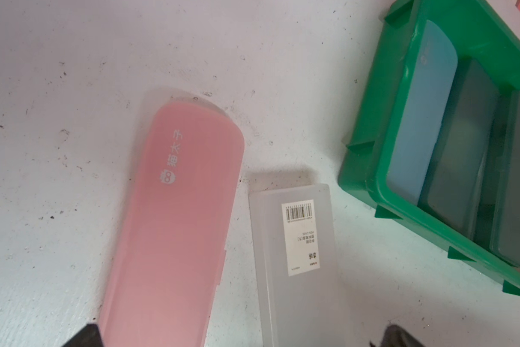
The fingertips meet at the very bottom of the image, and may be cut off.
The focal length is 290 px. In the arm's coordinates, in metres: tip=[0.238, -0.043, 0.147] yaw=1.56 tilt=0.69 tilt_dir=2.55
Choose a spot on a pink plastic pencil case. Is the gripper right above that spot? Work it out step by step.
Pink plastic pencil case: pixel (165, 276)
Where the gripper would land: (171, 272)
Gap right in the image ≈ -0.004 m
Gap up in the image ≈ -0.002 m
Image right, in the arm's axes = (cos(yaw), sin(yaw)) = (cos(1.56), sin(1.56)) = (0.011, 1.000)
Image up, in the arm's axes = (-sin(yaw), cos(yaw)) = (-1.000, 0.011)
Move = gap right × image right + gap up × image up = -0.004 × (0.011, 1.000) + (-0.002) × (-1.000, 0.011) = (0.002, -0.004) m
Goal = tip + move = (0.238, -0.043) + (0.002, -0.004) = (0.240, -0.047) m
Length of the move = √(0.002² + (-0.004)²) = 0.004 m
Lined up (within 0.02 m)? 0.004 < 0.02, so yes
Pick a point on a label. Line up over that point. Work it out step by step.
Label: pixel (299, 212)
Where the gripper would land: (171, 272)
Gap right in the image ≈ 0.119 m
Gap up in the image ≈ 0.037 m
Image right, in the arm's axes = (cos(yaw), sin(yaw)) = (cos(1.56), sin(1.56)) = (0.011, 1.000)
Image up, in the arm's axes = (-sin(yaw), cos(yaw)) = (-1.000, 0.011)
Move = gap right × image right + gap up × image up = 0.119 × (0.011, 1.000) + 0.037 × (-1.000, 0.011) = (-0.036, 0.119) m
Goal = tip + move = (0.238, -0.043) + (-0.036, 0.119) = (0.202, 0.076) m
Length of the move = √((-0.036)² + 0.119²) = 0.124 m
Already lined up (within 0.02 m)? 0.124 ≥ 0.02, so no
